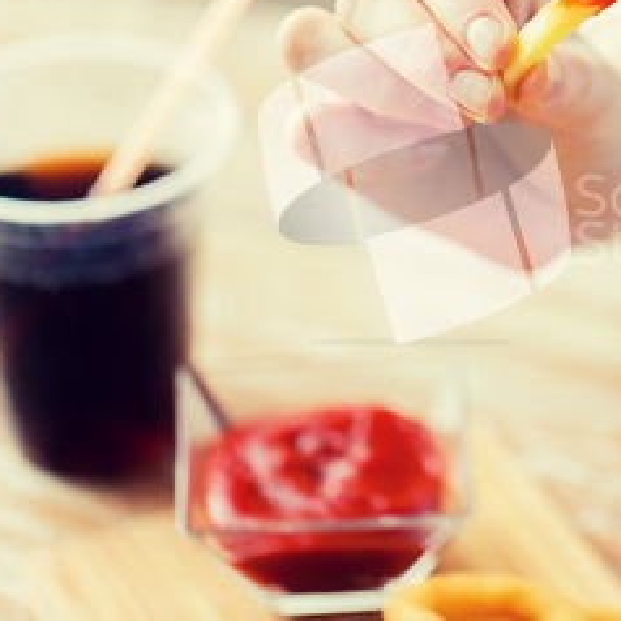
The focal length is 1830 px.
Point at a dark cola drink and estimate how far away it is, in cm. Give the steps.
Location: (87, 322)
Edge pixels: (69, 157), (103, 476)
Size in pixels = √((103 - 69)² + (476 - 157)²) = 321 px
True size ≈ 9.3 cm
Distance from the camera = focal length · true size / size in pixels = 1830 · 9.3 / 321 = 53.0 cm
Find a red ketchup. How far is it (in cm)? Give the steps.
Location: (322, 497)
Edge pixels: (202, 510), (442, 481)
Size in pixels = √((442 - 202)² + (510 - 481)²) = 242 px
True size ≈ 6.7 cm
Distance from the camera = focal length · true size / size in pixels = 1830 · 6.7 / 242 = 50.7 cm
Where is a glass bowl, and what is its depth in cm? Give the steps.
Location: (324, 544)
Edge pixels: (176, 504), (465, 452)
Size in pixels = √((465 - 176)² + (504 - 452)²) = 294 px
True size ≈ 8.0 cm
Distance from the camera = focal length · true size / size in pixels = 1830 · 8.0 / 294 = 49.8 cm
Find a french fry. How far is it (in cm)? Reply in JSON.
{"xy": [575, 11], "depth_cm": 37.8}
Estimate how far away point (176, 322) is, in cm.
54.9
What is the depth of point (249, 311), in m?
0.630
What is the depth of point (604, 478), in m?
0.565
